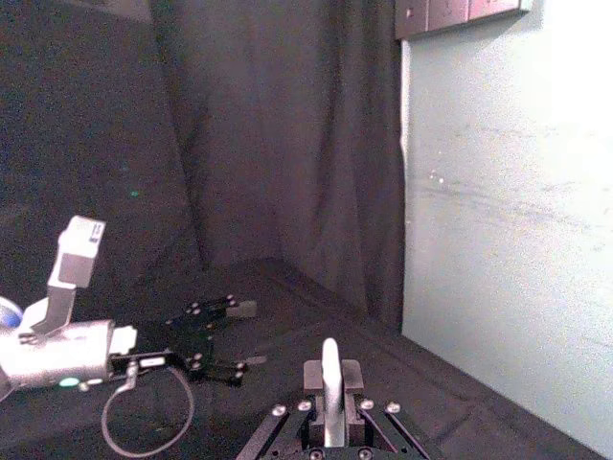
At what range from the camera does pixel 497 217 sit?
2.376 feet

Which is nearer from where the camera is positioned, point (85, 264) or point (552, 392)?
point (85, 264)

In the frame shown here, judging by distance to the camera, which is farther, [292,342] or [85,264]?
[292,342]

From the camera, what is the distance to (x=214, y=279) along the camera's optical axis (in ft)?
2.693

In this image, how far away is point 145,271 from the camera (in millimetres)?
798

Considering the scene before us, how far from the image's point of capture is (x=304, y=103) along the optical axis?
0.812 meters

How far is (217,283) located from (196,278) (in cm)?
5.9

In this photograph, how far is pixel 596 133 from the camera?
56.6cm

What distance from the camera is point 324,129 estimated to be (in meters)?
0.840

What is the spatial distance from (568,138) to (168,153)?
2.332 feet

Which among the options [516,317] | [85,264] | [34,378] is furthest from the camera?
[516,317]

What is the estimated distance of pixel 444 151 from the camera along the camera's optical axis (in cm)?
79.2

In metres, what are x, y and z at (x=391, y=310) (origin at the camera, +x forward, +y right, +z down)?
(0.965, 0.218, 0.204)

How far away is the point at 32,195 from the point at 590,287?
3.190 ft

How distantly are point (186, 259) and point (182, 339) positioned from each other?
0.472m

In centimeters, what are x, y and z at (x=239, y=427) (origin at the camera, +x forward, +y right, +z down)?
(42.9, -7.6, 22.6)

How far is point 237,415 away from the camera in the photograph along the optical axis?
446 mm

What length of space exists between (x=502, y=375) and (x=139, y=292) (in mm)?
778

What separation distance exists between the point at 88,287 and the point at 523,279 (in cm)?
84.6

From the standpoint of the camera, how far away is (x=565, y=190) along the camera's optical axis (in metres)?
0.617

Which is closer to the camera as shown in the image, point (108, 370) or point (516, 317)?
point (108, 370)

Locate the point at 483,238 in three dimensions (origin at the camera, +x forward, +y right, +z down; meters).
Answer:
(0.758, 0.357, 0.015)

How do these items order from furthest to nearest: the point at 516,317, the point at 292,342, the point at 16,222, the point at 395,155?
the point at 395,155 > the point at 516,317 > the point at 16,222 > the point at 292,342
